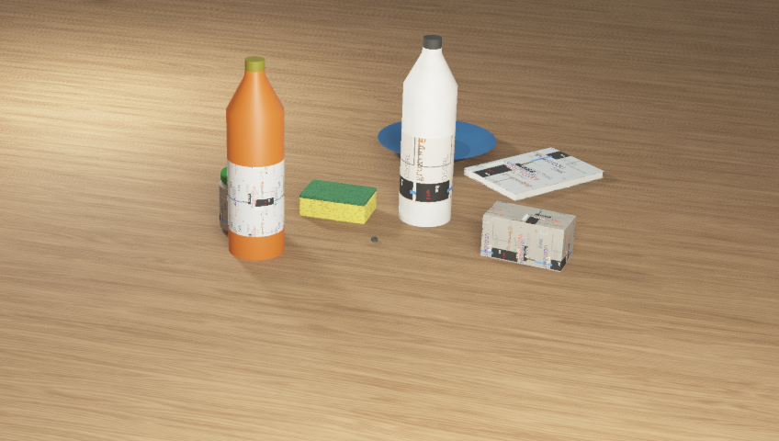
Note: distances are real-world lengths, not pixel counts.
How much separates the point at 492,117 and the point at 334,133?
342 mm

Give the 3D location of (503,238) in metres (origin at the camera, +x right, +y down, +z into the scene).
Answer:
(0.179, 0.028, 2.108)

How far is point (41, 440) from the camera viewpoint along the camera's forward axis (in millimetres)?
1617

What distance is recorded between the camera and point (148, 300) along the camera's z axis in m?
1.959

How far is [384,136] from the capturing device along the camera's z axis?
2.569m

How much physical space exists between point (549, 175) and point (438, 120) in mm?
347

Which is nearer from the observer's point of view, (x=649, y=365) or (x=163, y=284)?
(x=649, y=365)

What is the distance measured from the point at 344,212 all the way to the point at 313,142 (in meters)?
0.380

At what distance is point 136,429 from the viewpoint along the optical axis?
1.646 metres

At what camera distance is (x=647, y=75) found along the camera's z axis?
9.993 ft

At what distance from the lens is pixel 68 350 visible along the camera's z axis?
1818mm

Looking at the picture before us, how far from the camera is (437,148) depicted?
218.0 cm

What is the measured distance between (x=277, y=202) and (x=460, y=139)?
24.79 inches

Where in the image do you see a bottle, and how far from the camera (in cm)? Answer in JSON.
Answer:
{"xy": [255, 166], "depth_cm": 203.3}

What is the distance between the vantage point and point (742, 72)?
3.095m

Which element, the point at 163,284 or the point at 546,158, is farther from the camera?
the point at 546,158

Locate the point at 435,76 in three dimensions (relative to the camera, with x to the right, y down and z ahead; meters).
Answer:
(0.074, -0.228, 2.143)

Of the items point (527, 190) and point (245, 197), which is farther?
point (527, 190)

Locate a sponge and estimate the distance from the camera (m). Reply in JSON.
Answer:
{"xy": [337, 201], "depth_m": 2.229}
